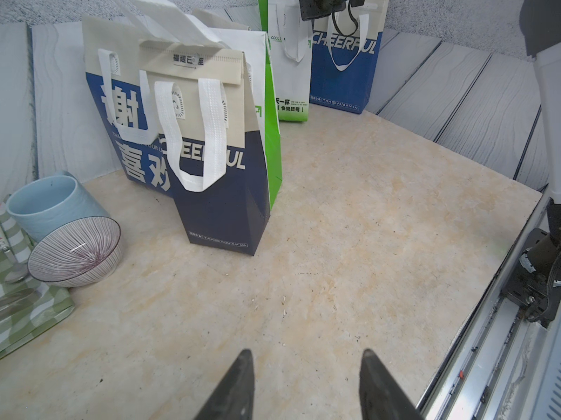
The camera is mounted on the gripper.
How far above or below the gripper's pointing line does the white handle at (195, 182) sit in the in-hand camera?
up by 3 mm
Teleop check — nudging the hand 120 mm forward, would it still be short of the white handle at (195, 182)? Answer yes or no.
yes
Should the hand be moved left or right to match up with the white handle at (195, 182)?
left
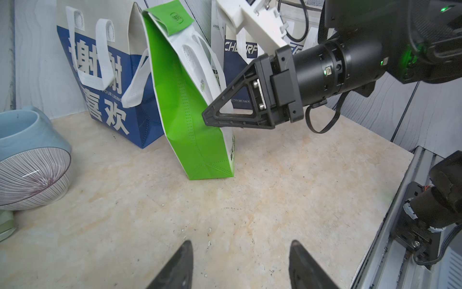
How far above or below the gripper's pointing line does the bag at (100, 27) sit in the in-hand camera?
up by 140 mm
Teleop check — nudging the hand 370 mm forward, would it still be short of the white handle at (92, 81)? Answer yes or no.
no
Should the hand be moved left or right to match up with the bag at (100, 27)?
left
